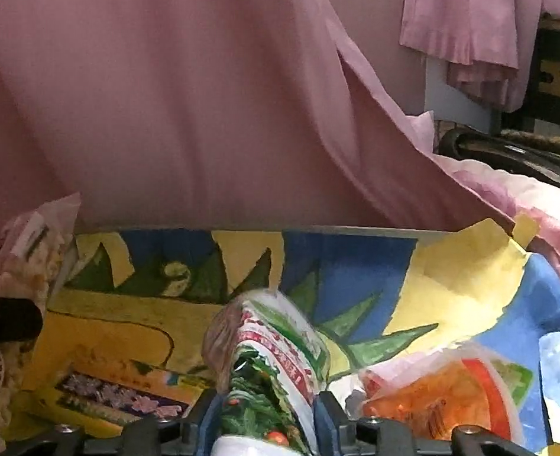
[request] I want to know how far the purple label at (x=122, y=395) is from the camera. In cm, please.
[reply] 19.4 centimeters from the camera.
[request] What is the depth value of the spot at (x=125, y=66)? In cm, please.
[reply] Estimated at 31.7 centimeters.
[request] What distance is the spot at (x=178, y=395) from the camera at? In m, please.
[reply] The depth is 0.196 meters.
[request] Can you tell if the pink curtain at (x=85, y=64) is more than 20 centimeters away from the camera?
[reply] Yes.
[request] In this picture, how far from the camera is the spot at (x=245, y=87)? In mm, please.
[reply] It's about 348 millimeters away.
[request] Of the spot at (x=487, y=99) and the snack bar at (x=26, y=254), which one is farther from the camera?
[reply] The spot at (x=487, y=99) is more distant.
